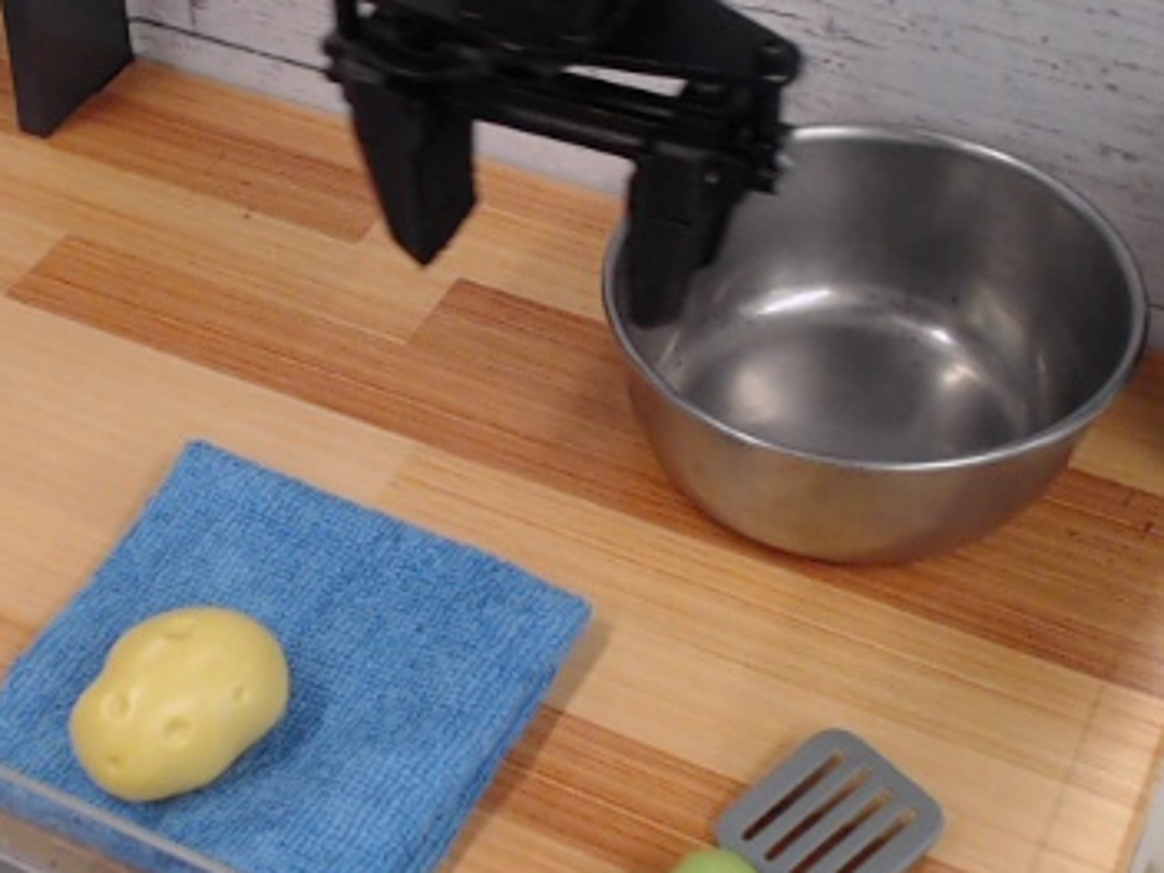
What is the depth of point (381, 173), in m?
0.428
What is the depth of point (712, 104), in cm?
38.6
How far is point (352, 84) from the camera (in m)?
0.413
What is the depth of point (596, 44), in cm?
38.4
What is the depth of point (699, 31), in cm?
38.4
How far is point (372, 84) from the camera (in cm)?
41.1
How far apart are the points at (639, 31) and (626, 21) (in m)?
0.004
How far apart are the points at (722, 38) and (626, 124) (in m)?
0.026
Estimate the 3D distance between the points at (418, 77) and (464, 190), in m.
0.045
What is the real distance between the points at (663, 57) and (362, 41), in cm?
6.8
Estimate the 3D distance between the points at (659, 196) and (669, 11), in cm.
3.6
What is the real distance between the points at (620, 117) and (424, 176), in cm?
5.2
